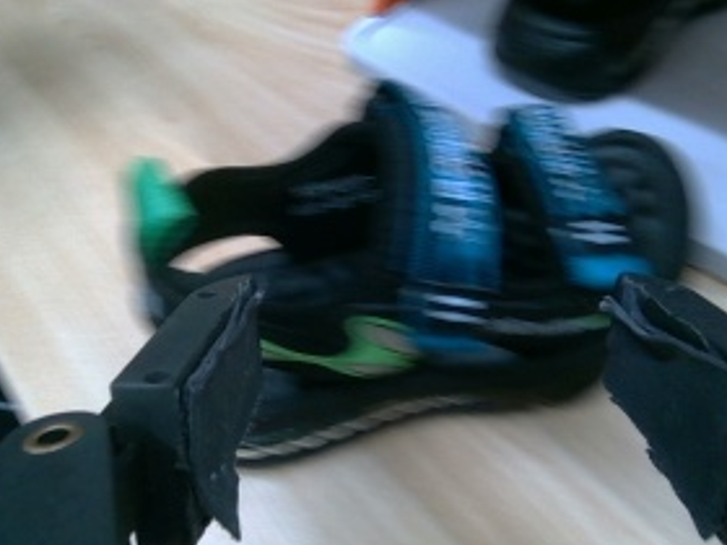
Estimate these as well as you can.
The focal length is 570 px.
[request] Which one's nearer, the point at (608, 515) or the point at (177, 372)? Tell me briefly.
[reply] The point at (177, 372) is closest.
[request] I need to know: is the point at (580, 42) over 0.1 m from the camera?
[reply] Yes.
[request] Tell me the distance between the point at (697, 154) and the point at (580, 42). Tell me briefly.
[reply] About 0.066 m, straight-line.
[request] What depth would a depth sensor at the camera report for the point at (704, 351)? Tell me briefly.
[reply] Depth: 0.072 m.
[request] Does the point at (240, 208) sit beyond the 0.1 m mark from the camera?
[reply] Yes.
